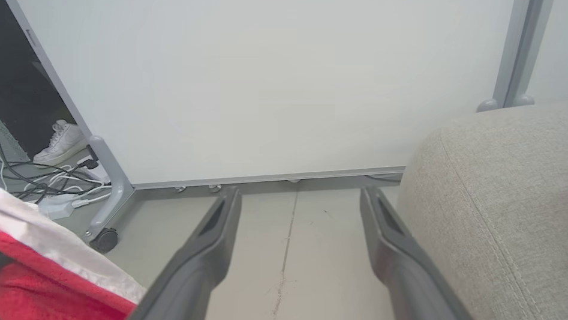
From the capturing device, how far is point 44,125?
1270mm

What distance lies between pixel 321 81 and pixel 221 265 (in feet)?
1.99

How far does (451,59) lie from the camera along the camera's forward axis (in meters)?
0.59

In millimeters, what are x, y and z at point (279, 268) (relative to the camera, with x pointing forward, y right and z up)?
(653, -10, -244)

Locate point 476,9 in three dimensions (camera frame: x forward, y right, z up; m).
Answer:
(0.540, 0.364, 0.284)

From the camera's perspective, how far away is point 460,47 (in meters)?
0.58

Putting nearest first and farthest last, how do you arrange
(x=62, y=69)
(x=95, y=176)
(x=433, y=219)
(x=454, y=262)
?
(x=454, y=262), (x=433, y=219), (x=62, y=69), (x=95, y=176)

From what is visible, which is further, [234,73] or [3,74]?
[3,74]

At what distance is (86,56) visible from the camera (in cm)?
67.1

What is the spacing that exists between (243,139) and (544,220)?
63.0 centimetres

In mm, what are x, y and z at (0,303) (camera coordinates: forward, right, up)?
(210, -207, -104)

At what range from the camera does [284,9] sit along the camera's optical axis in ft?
1.89

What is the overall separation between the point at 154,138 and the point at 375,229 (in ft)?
2.60

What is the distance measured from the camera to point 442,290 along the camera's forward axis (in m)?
0.06

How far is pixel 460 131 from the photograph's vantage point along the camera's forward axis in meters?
0.36

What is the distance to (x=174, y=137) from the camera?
77.5 cm

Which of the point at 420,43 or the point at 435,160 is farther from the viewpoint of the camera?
the point at 420,43

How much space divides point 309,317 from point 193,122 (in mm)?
518

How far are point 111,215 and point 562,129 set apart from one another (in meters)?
0.94

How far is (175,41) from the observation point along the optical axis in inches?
24.89

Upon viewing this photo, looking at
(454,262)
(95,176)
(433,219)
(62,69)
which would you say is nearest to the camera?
(454,262)

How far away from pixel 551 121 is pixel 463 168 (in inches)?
4.77

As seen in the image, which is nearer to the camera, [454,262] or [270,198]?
[454,262]
